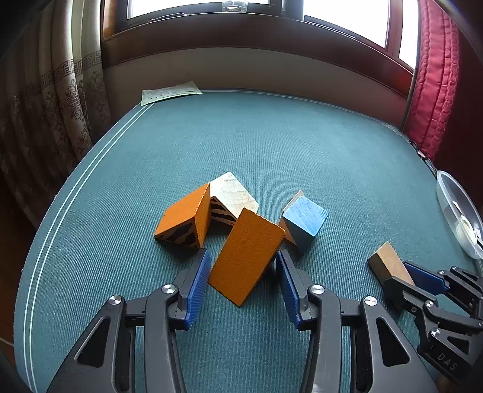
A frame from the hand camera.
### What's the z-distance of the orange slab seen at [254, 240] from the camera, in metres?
That's 0.108 metres.

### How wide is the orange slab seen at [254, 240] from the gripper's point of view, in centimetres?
It's about 3.0 centimetres across.

